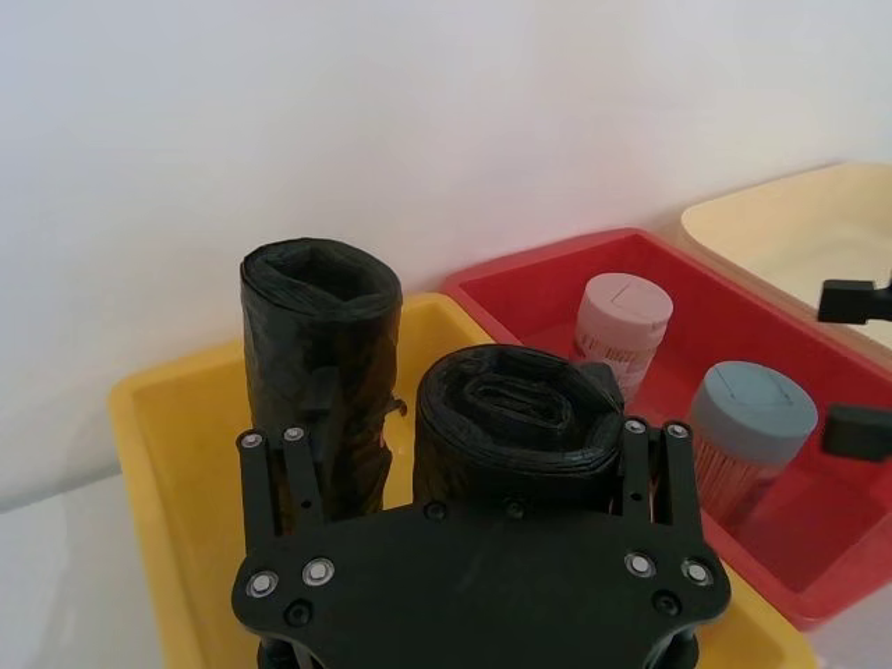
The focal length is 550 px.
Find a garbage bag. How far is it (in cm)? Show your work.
Position in the image: (519, 396)
Endpoints: (415, 419), (619, 439)
Span in pixels = √((619 - 415)² + (439 - 419)²) = 205 px
Actual span ≈ 5.3 cm
Distance from the camera = focal length × actual span / span in pixels = 550 × 5.3 / 205 = 14.2 cm
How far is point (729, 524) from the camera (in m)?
0.279
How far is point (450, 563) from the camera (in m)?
0.110
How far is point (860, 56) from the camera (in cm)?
49.8
